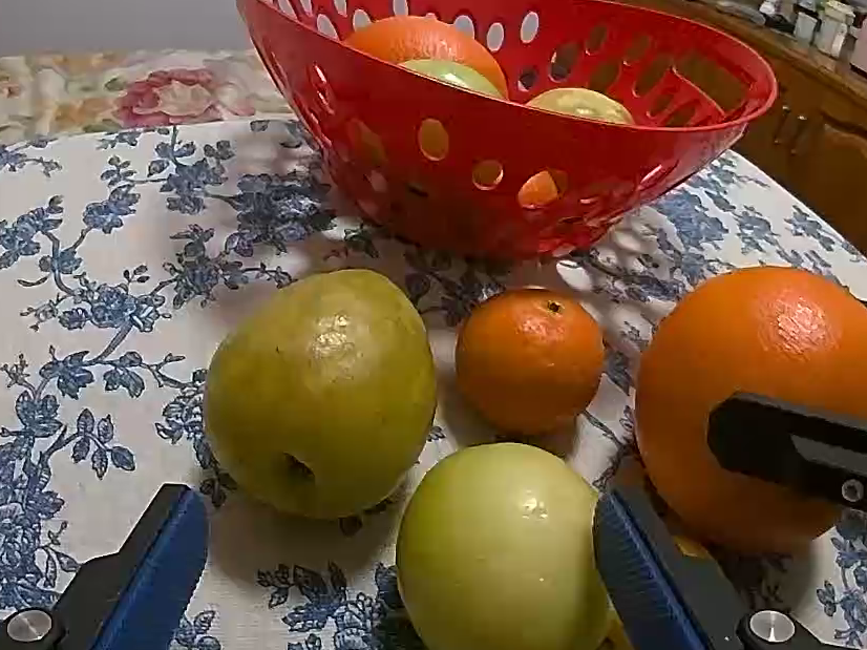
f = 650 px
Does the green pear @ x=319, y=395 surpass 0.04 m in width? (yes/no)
yes
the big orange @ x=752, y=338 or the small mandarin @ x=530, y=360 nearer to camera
The big orange is the nearer one.
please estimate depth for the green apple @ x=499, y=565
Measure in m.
Its depth is about 0.114 m.
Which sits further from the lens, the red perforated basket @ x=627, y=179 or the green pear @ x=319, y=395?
The red perforated basket, it's more distant.
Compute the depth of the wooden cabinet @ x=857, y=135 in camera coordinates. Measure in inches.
Close to 43.3 in.
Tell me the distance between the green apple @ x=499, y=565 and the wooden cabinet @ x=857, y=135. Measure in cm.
Around 144.9 cm.
